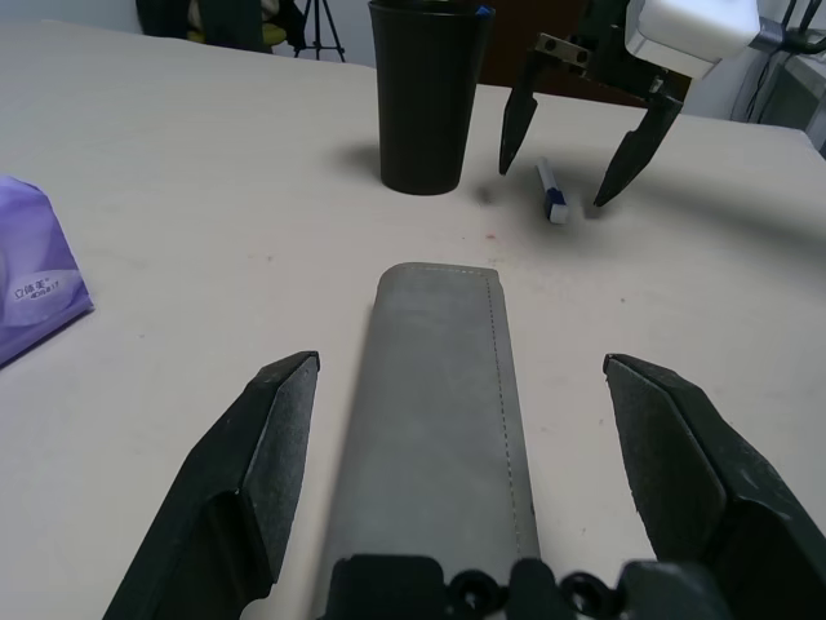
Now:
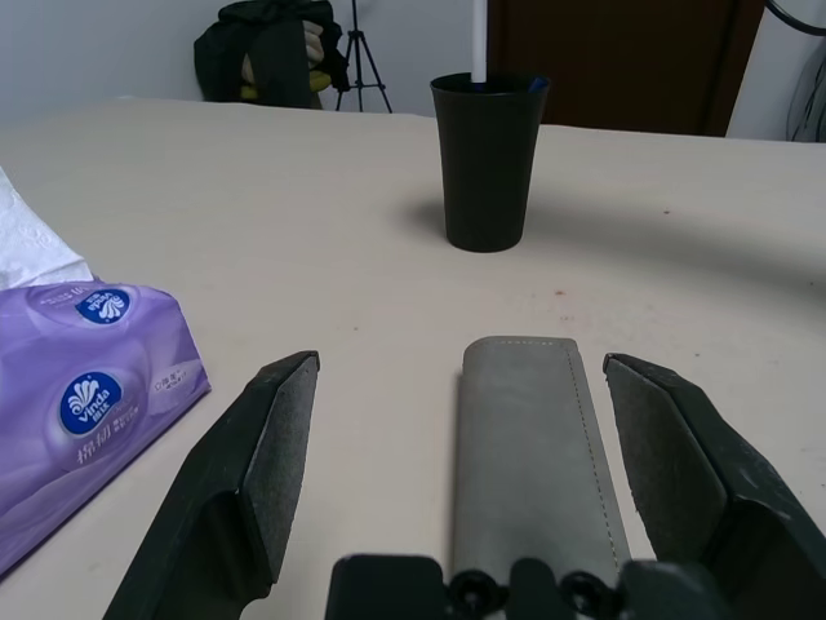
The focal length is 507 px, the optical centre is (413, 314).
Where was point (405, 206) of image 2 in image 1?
[342, 150]
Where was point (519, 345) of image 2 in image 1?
[437, 272]
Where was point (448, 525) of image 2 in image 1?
[341, 452]
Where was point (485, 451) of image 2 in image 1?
[385, 371]
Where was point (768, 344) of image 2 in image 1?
[693, 293]
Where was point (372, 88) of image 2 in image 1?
[330, 50]
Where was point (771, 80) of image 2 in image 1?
[719, 78]
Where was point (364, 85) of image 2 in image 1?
[322, 47]
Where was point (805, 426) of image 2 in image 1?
[721, 369]
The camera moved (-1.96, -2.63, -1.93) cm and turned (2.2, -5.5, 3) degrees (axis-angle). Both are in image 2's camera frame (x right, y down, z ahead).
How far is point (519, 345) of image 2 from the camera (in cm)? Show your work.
In image 1: (437, 272)
Lens distortion: small
Corrected for the turn = (437, 272) rotated by (-2.2, 5.5, -3) degrees = (484, 289)
Disparity in y = 289 - 345 = -56 px
Pixels from centre = 289 - 314 = -25 px
Depth = (focal length * move down - pixels from centre * move ahead) / disparity = (507 * (-2.63) - (-25) * (-1.93)) / (-56) = (-1333.41 - 48.25) / (-56) = -1381.66 / (-56) = 24.7 cm
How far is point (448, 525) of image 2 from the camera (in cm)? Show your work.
In image 1: (341, 452)
Lens distortion: small
Corrected for the turn = (341, 452) rotated by (-2.2, 5.5, -3) degrees = (397, 474)
Disparity in x = 397 - 448 = -51 px
Pixels from centre = 397 - 413 = -16 px
Depth = (focal length * move right - pixels from centre * move ahead) / disparity = (507 * (-1.96) - (-16) * (-1.93)) / (-51) = (-993.72 - 30.88) / (-51) = -1024.6 / (-51) = 20.1 cm
